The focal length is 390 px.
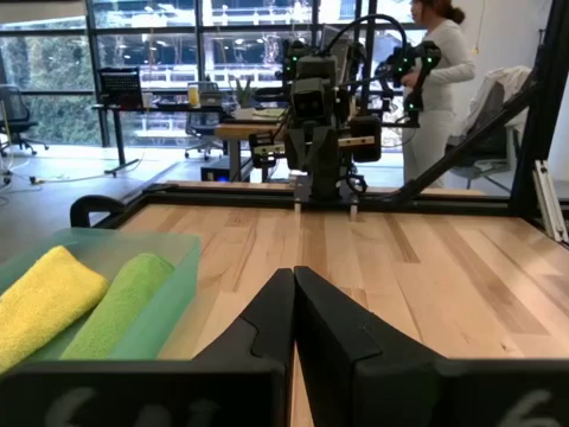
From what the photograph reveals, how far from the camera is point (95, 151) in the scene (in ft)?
13.16

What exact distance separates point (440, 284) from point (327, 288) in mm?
433

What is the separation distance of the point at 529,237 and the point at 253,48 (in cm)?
357.1

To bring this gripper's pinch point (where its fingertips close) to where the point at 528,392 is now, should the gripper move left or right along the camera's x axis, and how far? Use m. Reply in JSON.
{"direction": "right", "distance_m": 0.021}

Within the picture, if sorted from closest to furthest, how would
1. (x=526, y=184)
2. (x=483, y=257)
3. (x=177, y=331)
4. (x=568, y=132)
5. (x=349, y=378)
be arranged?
(x=349, y=378) < (x=177, y=331) < (x=483, y=257) < (x=526, y=184) < (x=568, y=132)

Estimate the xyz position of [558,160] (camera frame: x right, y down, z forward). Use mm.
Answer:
(2355, -454, 3479)

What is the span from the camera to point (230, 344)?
0.203ft

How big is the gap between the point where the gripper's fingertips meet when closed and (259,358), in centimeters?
5.3

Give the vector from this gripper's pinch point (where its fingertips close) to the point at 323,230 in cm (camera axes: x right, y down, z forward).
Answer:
(6.0, 0.8, 52.3)

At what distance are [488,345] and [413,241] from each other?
0.803 ft

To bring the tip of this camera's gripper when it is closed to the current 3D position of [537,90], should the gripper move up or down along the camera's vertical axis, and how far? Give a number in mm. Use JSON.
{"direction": "up", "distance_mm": 223}

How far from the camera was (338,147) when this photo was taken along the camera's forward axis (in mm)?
553

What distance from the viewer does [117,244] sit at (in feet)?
1.51

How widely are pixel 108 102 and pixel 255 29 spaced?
1564mm

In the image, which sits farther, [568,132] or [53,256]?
[568,132]

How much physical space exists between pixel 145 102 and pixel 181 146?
563 mm

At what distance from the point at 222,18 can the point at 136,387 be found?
4.11 m

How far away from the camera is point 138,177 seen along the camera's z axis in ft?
11.25

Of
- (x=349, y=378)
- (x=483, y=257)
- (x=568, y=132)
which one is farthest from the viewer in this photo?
(x=568, y=132)

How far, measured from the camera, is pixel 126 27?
3.69m

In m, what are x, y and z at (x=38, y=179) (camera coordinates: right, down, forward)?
(-2.269, -0.313, 3.351)

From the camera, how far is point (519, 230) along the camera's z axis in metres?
0.66

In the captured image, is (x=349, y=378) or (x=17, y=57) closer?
(x=349, y=378)

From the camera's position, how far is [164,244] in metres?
0.45

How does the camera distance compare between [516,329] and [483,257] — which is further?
[483,257]

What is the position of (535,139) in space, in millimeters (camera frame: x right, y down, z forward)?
(426, -127, 687)

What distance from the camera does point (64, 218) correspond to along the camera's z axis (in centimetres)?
265.4
